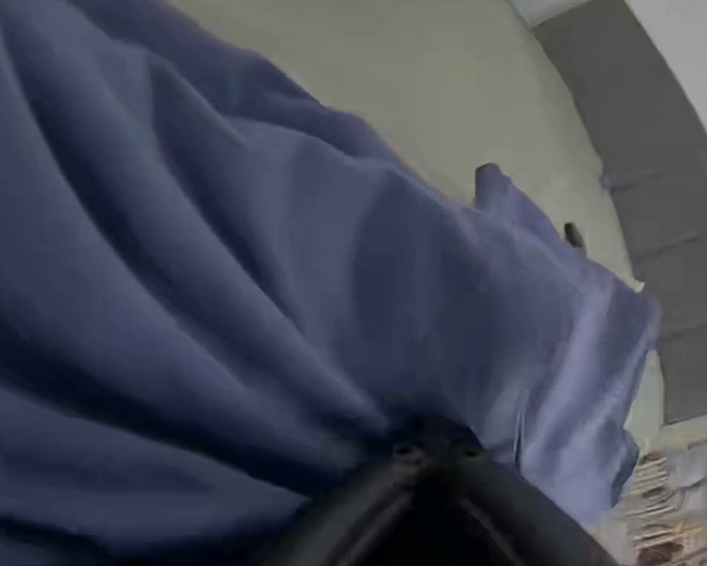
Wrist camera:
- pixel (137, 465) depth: 7 cm
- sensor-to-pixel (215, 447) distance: 9 cm
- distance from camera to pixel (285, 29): 14 cm
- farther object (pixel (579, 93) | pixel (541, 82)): Pixel (579, 93)
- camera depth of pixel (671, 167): 68 cm
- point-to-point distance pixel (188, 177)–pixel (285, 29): 8 cm
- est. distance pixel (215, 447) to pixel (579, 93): 108 cm
